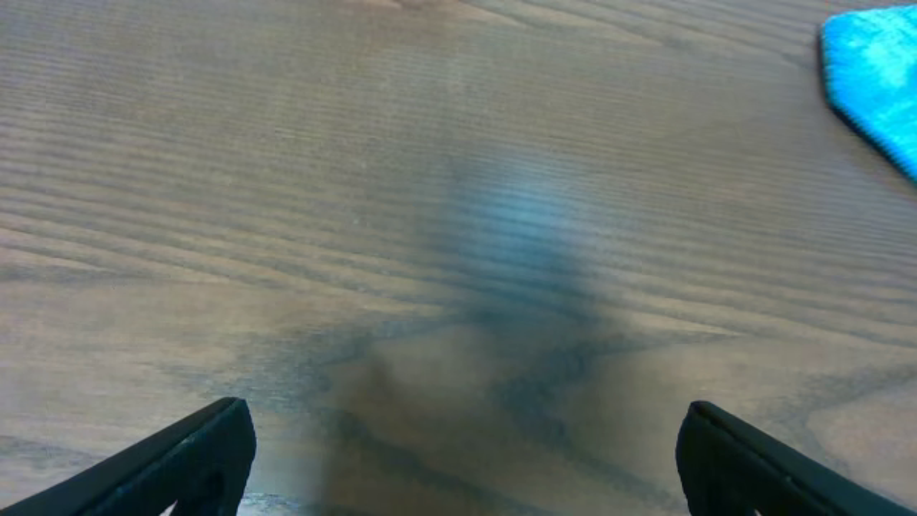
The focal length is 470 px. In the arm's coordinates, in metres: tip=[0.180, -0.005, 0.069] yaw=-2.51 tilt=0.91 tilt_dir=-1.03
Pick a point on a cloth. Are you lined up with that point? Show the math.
Cloth: pixel (877, 75)
Going straight down, the gripper lands at: (432, 450)
Offset right in the image ~ 0.259 m
Offset up in the image ~ 0.212 m
Image right, in the arm's axes = (cos(yaw), sin(yaw)) = (cos(-2.51), sin(-2.51)) = (-0.807, -0.590)
Image up, in the arm's axes = (-sin(yaw), cos(yaw)) = (0.590, -0.807)
Move = offset right * image right + offset up * image up = 0.259 * (-0.807, -0.590) + 0.212 * (0.590, -0.807) = (-0.084, -0.324) m
Goal = tip + move = (0.180, -0.005) + (-0.084, -0.324) = (0.096, -0.329) m
Distance to move = sqrt((-0.084)**2 + (-0.324)**2) = 0.335 m
Lined up (within 0.02 m)? 0.335 >= 0.02, so no
